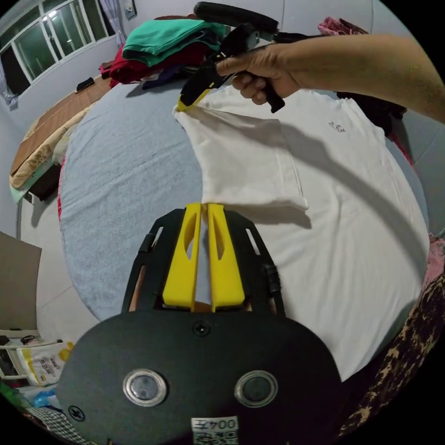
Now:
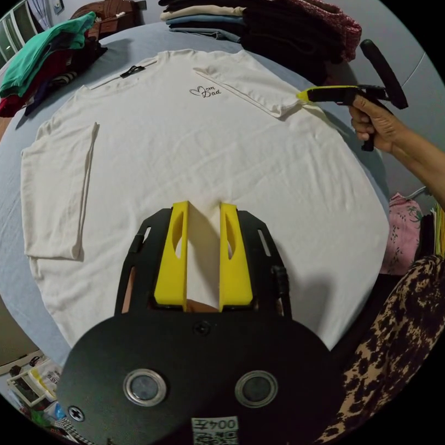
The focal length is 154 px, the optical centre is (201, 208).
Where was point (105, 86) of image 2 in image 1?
hidden
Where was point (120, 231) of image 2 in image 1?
[324, 205]
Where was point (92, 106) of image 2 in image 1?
[255, 105]
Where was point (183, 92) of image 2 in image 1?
[325, 124]
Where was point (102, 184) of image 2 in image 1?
[301, 168]
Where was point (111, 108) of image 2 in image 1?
[278, 114]
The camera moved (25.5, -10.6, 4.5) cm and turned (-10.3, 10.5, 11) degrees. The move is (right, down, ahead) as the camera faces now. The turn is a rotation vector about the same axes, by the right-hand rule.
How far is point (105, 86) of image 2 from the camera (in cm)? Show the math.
In image 1: hidden, so can't triangulate
Depth by eye ≈ 25.3 cm
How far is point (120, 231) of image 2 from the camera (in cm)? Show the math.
In image 1: (324, 205)
Lens distortion: too large to triangulate
Depth by eye ≈ 18.0 cm
